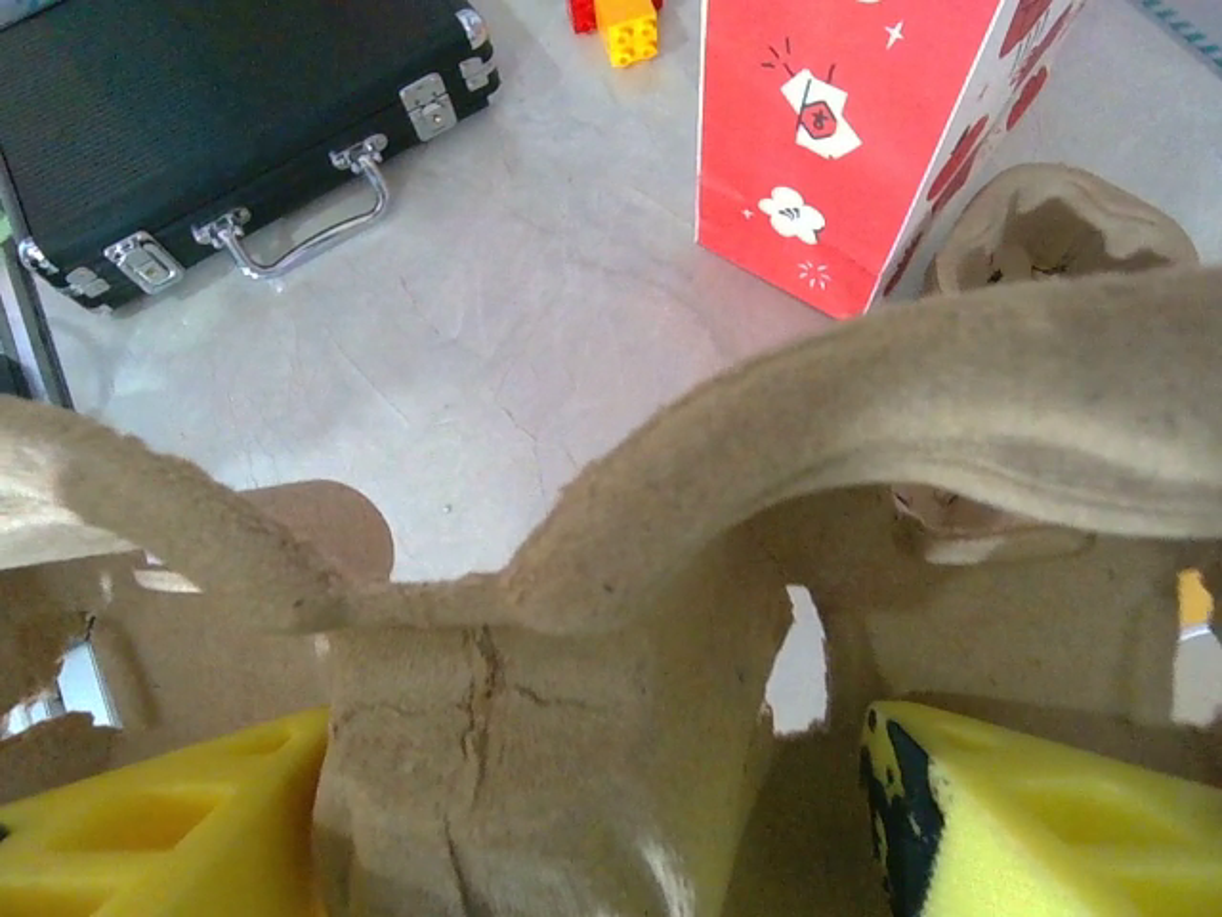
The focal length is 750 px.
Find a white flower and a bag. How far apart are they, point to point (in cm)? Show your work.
White flower: at (795, 220), depth ≈ 37.6 cm
Bag: at (167, 125), depth ≈ 43.4 cm
Offset across the image ≈ 35.9 cm
Depth offset = 43.4 − 37.6 = 5.8 cm
Straight-line distance = √(offset across the image² + depth offset²) = √(35.9² + 5.8²) = 36.4 cm
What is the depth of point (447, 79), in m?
0.455
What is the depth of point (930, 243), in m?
0.425
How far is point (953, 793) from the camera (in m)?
0.070
